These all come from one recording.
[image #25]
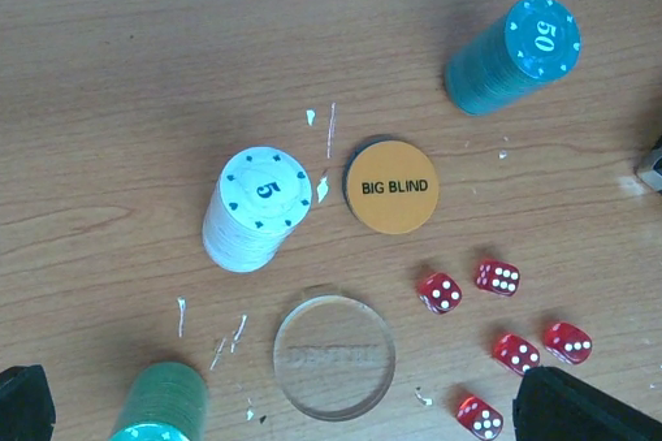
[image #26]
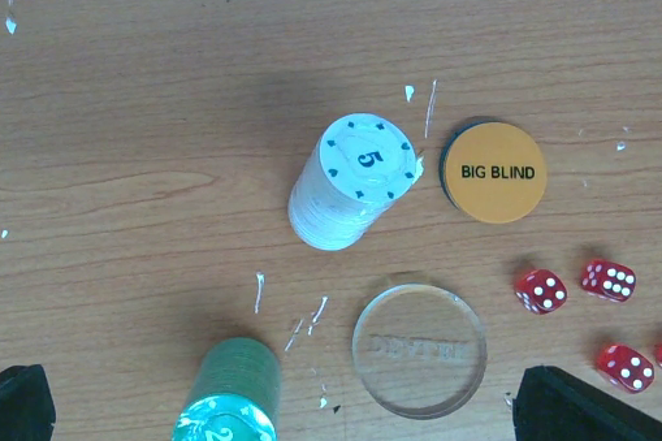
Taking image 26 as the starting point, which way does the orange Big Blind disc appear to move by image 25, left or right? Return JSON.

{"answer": "left"}

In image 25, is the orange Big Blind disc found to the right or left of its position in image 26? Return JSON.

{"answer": "left"}

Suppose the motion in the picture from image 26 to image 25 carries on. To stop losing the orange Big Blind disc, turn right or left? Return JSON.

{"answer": "left"}

